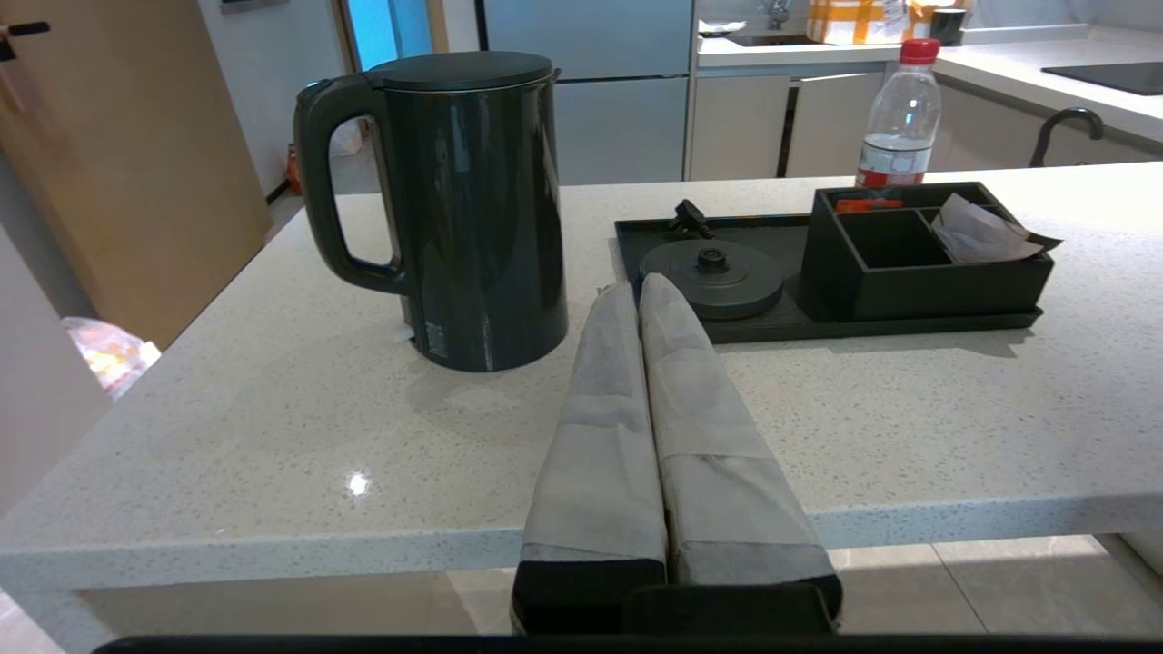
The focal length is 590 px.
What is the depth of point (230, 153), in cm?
249.6
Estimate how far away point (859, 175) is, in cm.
62.1
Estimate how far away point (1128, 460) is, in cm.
39.4
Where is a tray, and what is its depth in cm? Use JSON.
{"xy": [754, 322], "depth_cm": 54.0}
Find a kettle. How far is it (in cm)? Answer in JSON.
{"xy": [464, 200], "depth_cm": 41.2}
